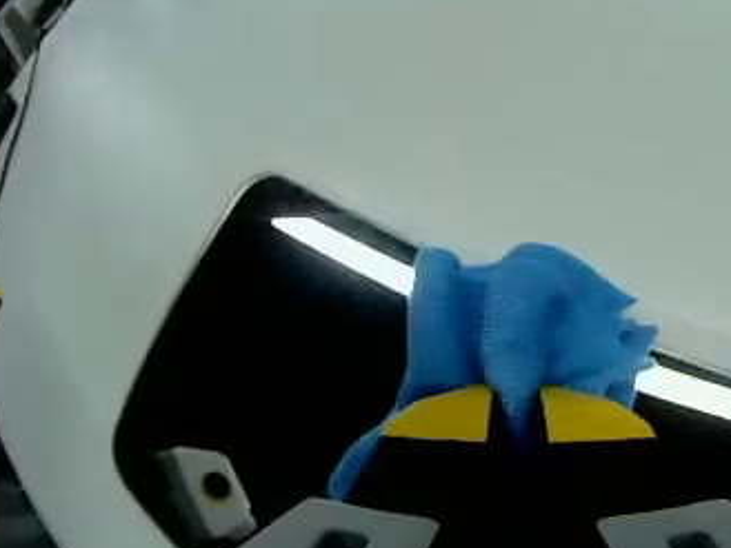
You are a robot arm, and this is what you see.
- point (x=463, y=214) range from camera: 16 centimeters
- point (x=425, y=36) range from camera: 20 centimeters
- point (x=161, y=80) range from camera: 27 centimeters
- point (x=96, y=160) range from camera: 27 centimeters
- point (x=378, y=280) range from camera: 16 centimeters
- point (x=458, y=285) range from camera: 12 centimeters
